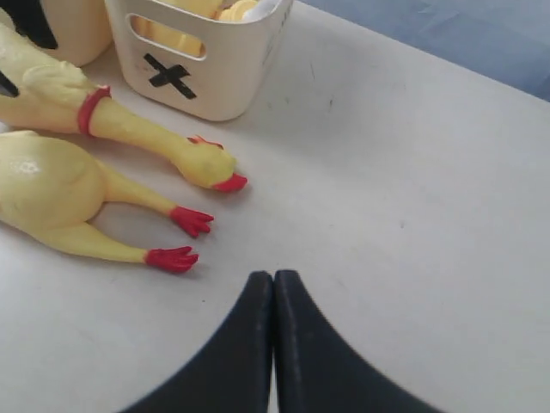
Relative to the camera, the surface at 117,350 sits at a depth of 34.9 cm.
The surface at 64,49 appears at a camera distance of 47.6 cm.
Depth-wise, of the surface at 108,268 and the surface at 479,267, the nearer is the surface at 108,268.
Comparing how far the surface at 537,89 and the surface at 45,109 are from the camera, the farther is the surface at 537,89.
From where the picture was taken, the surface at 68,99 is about 39.5 cm away.
